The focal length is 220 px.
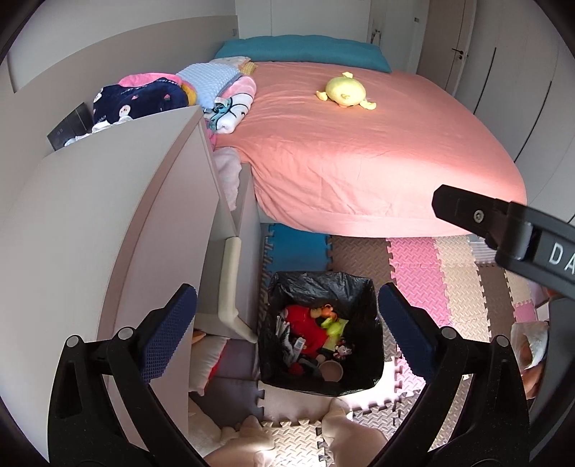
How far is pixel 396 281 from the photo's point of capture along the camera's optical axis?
2.876ft

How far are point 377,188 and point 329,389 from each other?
666mm

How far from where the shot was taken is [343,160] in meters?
0.669

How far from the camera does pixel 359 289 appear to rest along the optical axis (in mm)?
672

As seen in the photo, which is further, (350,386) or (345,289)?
(345,289)

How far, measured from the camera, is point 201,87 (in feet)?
2.072

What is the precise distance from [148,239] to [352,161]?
0.644 meters

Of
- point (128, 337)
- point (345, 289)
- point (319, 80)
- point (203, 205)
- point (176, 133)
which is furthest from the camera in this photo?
point (319, 80)

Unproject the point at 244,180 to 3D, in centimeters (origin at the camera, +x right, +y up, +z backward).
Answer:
(-13.0, 14.6, -63.5)

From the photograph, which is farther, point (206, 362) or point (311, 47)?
point (311, 47)

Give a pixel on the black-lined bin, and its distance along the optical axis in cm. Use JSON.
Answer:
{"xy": [372, 298], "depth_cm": 62.2}

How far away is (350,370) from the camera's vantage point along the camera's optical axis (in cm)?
61.3

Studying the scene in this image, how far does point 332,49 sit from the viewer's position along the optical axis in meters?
1.279

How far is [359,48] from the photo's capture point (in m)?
1.295

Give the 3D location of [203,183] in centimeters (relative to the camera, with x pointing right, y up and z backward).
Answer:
(-12.4, 6.8, -30.3)

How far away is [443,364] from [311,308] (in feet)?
2.415

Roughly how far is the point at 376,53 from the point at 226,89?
4.829ft

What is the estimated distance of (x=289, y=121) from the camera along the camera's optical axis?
74.3 cm
